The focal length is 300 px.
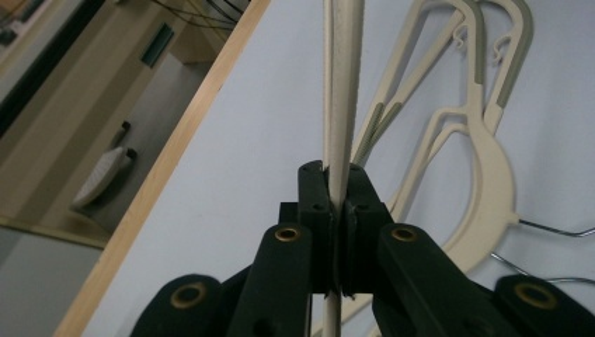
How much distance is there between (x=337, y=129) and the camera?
8.0cm

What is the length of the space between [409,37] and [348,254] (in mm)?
289

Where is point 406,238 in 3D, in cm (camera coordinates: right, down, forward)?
(2.6, 1.7, 7.3)

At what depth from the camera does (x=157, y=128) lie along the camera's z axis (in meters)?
1.751

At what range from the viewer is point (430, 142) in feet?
0.812

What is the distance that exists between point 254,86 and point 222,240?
20.9 centimetres

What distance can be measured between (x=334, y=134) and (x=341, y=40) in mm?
23

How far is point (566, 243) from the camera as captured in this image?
17.7 centimetres

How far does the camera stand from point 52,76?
110.6 centimetres

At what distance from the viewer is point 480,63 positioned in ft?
0.827

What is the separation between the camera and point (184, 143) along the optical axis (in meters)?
0.472

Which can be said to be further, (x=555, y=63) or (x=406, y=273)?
(x=555, y=63)

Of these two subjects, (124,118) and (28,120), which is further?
(124,118)

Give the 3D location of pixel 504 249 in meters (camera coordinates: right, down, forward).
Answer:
(0.132, 0.052, 0.191)

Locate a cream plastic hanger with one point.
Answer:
[343, 84]

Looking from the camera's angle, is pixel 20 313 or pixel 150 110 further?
pixel 150 110

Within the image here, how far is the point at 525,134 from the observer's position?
0.214 m

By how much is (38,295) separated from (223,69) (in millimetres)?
1247
